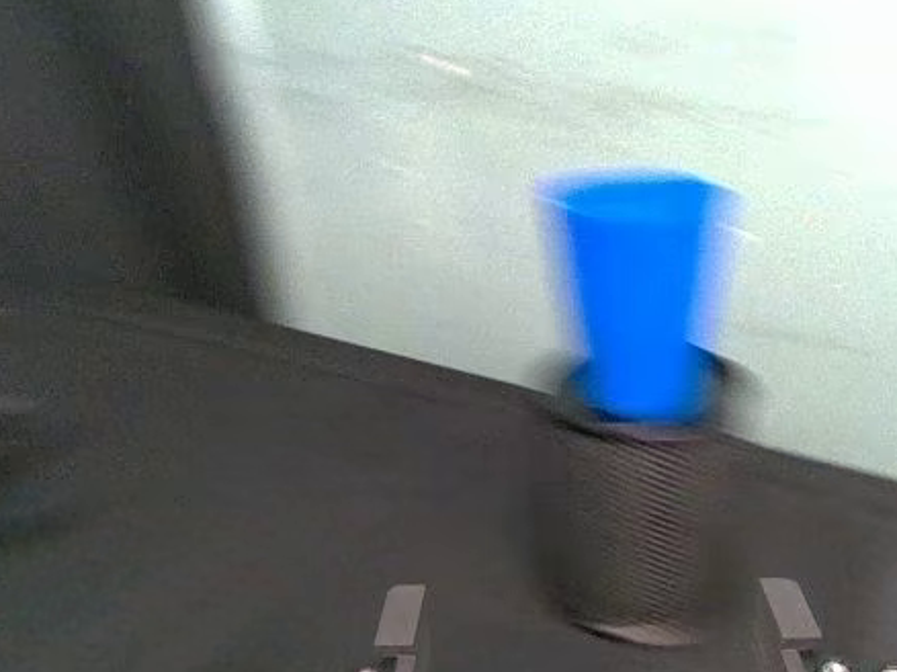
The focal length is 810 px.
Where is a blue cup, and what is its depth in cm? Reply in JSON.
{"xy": [642, 226], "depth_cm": 26.5}
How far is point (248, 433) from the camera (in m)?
0.509
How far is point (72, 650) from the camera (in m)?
0.342
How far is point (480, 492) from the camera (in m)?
0.433
